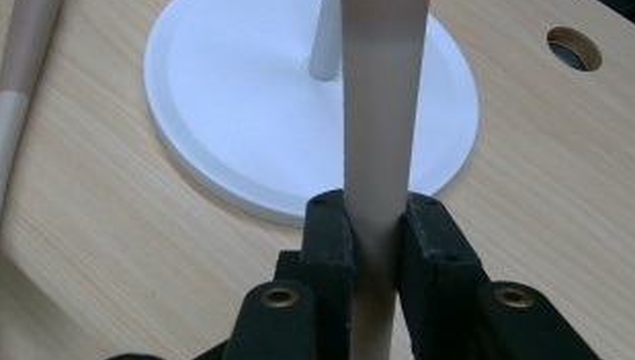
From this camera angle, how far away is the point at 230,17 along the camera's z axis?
0.949 ft

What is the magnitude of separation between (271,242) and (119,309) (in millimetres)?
76

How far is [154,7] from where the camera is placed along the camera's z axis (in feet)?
0.973

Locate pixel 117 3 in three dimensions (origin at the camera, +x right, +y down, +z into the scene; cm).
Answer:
(-12.7, -11.3, 29.3)

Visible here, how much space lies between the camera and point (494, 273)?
24.3cm

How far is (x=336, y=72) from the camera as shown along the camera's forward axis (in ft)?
0.907

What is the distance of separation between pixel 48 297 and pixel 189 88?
0.128 m

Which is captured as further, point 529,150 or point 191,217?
point 529,150

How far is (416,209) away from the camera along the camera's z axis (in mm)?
93

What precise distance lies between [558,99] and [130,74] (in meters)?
0.295

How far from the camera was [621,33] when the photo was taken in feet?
1.267

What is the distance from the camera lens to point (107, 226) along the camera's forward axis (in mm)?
219

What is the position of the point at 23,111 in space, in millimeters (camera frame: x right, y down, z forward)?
(-150, -35, 234)

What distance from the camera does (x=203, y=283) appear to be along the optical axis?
0.213 meters

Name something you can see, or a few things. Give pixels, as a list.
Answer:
- held utensil (375,109)

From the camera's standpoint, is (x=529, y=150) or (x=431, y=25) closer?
(x=529, y=150)

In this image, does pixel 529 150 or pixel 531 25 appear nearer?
pixel 529 150

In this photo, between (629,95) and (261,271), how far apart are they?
12.70 inches
